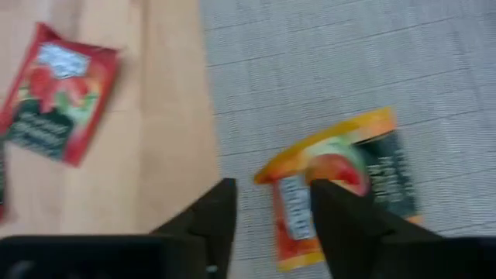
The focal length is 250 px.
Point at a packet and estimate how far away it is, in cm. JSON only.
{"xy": [60, 88], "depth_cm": 15.6}
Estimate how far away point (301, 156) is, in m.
0.118
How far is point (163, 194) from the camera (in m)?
0.143
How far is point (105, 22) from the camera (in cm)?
16.8
